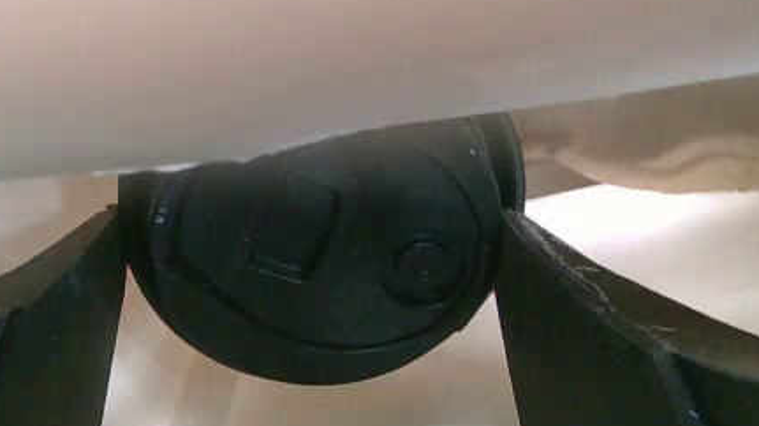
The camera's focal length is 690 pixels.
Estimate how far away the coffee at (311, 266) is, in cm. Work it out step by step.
True size ≈ 7.7 cm
Endpoints: (149, 301), (502, 227)
Size in the image = √((502 - 149)² + (301 - 227)²) = 361 px
Depth = focal length × true size / size in the image = 690 × 7.7 / 361 = 14.7 cm
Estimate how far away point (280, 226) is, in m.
0.142
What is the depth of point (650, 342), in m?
0.081
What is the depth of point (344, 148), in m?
0.139
